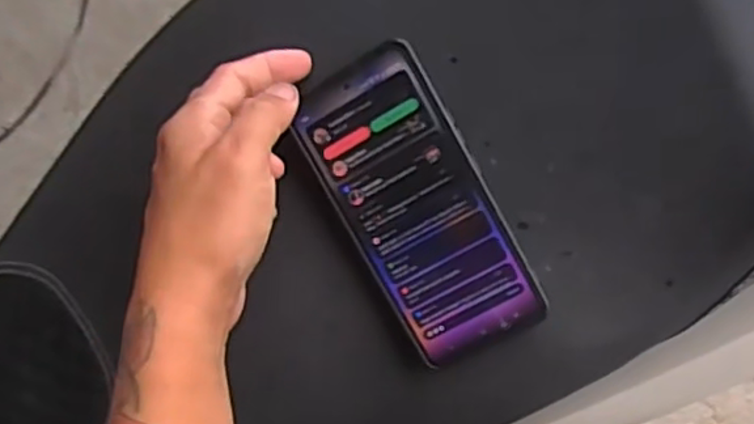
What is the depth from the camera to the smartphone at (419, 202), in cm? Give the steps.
Edge pixels: (341, 69), (490, 341)
Physical size across the view ≈ 16.3 cm
Apparent size = sqrt((490 - 341)^2 + (341 - 69)^2) = 310 px
Focal length ≈ 750 px
Depth = focal length * physical size / apparent size = 750 * 16.3 / 310 = 39.4 cm
